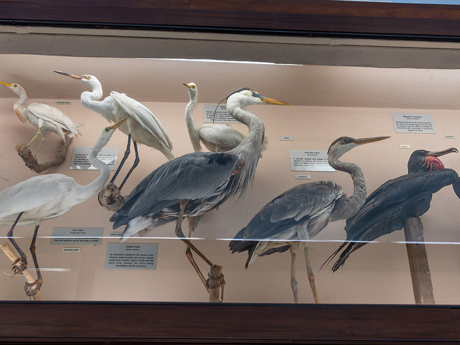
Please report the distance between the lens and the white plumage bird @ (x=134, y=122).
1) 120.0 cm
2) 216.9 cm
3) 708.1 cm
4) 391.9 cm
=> 2) 216.9 cm
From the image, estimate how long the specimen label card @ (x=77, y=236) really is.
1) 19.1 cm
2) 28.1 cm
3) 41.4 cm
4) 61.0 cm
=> 1) 19.1 cm
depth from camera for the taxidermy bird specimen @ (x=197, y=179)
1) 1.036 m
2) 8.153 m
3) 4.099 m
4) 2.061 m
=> 4) 2.061 m
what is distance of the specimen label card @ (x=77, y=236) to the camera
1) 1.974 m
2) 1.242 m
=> 1) 1.974 m
